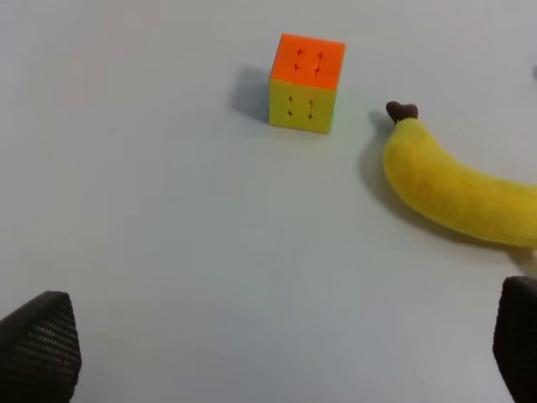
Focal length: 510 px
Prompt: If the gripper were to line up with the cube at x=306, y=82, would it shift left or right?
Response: right

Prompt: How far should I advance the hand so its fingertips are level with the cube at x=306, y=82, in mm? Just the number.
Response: 312

